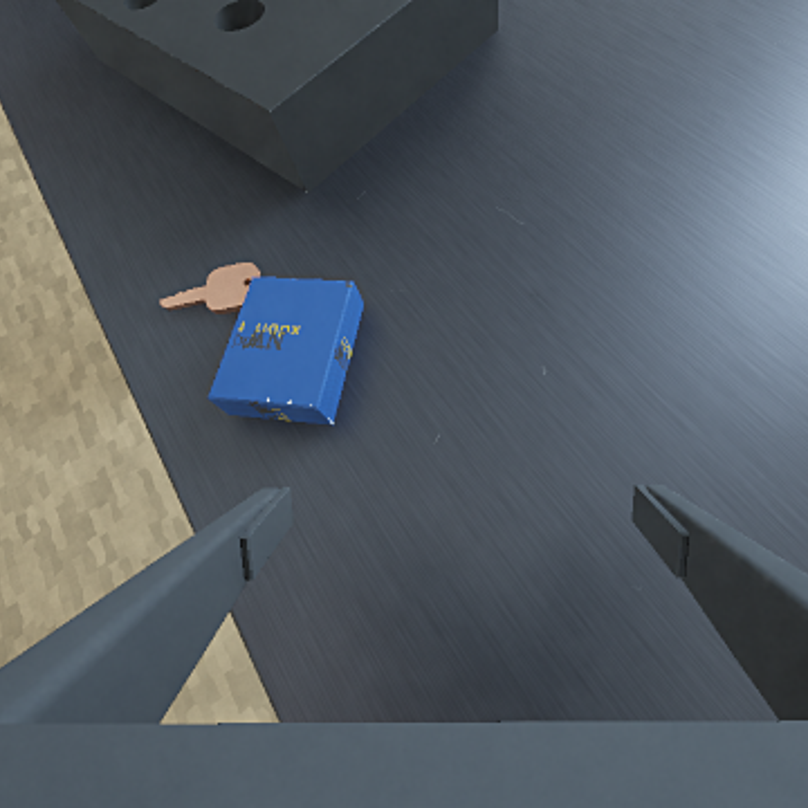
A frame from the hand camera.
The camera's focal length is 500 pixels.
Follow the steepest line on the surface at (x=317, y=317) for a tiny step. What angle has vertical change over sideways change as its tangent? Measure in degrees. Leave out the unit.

0

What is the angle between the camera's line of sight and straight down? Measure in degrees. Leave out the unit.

27

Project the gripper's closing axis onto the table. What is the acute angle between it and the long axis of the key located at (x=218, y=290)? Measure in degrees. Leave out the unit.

9

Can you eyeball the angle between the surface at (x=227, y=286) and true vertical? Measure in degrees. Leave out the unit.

90

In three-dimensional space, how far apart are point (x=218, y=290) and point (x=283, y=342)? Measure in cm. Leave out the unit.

6

